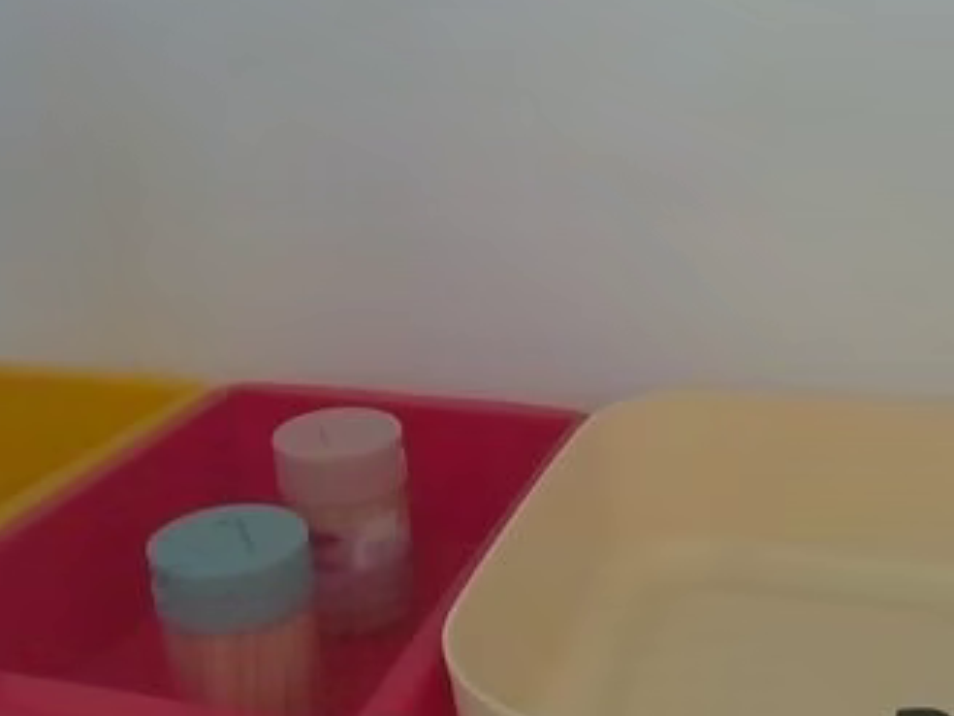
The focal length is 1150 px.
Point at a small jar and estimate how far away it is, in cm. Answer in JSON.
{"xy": [234, 569], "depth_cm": 34.7}
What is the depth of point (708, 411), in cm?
50.1
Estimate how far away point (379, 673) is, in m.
0.44
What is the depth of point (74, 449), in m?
0.55
